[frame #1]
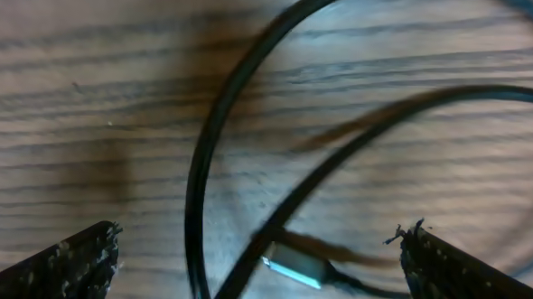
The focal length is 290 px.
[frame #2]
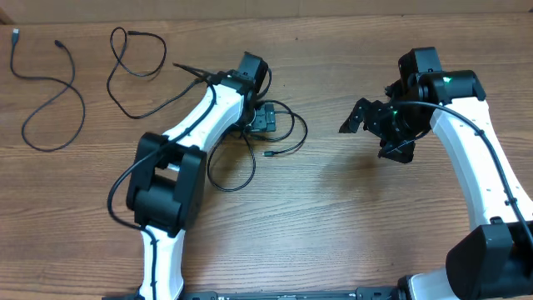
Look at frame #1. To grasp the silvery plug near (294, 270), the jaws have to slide right.
